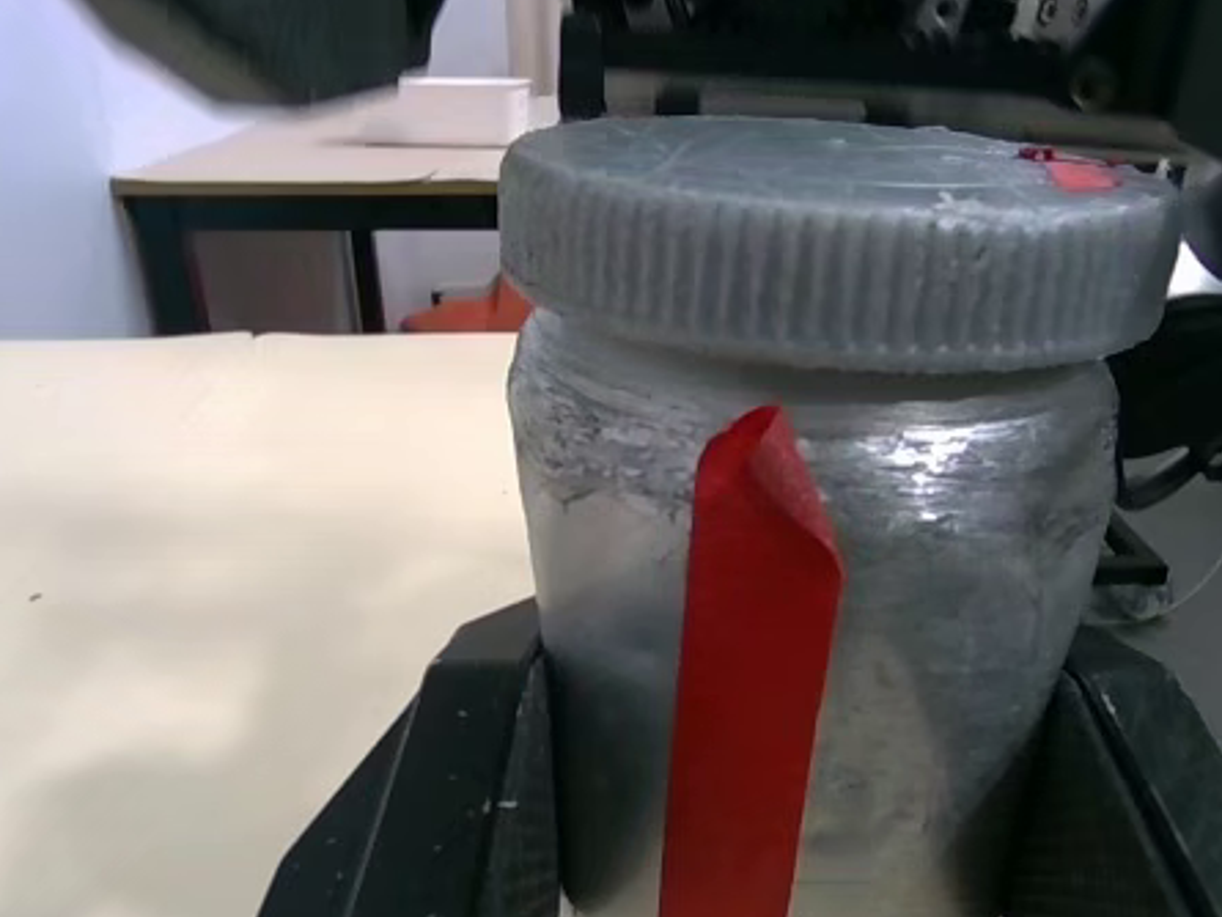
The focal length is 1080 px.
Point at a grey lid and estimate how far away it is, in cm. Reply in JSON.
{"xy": [784, 242], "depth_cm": 6.1}
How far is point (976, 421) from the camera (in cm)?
6.6
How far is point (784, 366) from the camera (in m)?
0.06
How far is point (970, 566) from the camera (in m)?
0.07
